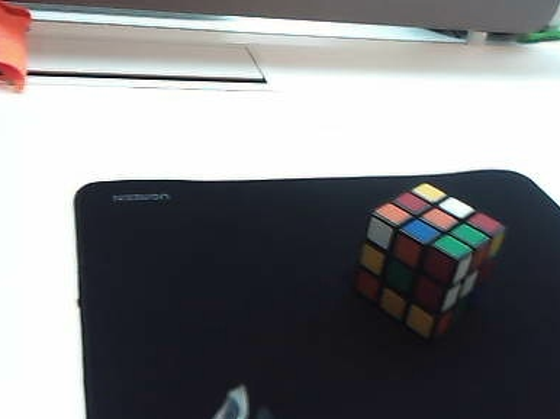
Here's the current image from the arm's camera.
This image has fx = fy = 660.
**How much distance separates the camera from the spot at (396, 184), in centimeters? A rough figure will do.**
Somewhere near 50 centimeters.

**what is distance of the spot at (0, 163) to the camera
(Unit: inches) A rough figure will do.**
Roughly 18 inches.

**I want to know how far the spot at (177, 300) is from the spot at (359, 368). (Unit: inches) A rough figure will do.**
Around 4 inches.

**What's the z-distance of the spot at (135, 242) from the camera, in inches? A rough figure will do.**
The spot at (135, 242) sits about 16 inches away.

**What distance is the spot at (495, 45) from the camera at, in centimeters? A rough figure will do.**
Roughly 84 centimeters.

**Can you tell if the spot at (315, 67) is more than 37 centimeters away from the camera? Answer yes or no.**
Yes

